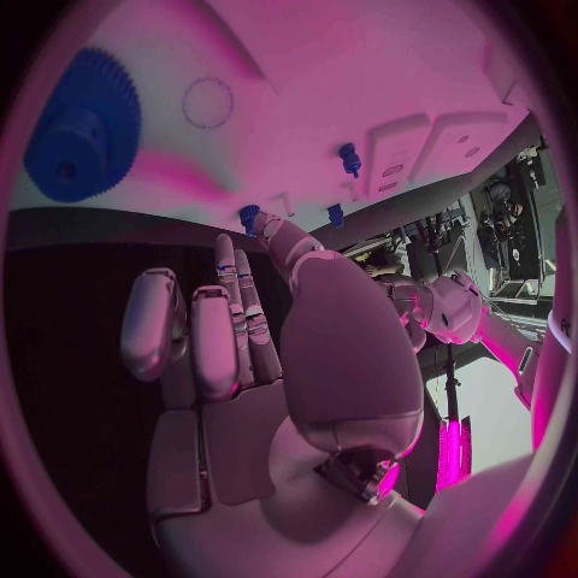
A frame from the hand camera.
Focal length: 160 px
Q1. How far is pixel (360,188) from me, looking through this camera?
[1] 0.175 metres
[2] 0.377 metres
A1. 1

Q2. Going by depth from the camera, is pixel (405,135) the nearer one relative to pixel (281,195)?
[1] Yes
[2] No
A2. 1

Q3. What's the depth to pixel (187,152)?
[1] 0.070 metres
[2] 0.128 metres
[3] 0.038 metres
A3. 1

Q4. Please report the distance between the lens and pixel (292,166).
[1] 0.241 metres
[2] 0.116 metres
A4. 2

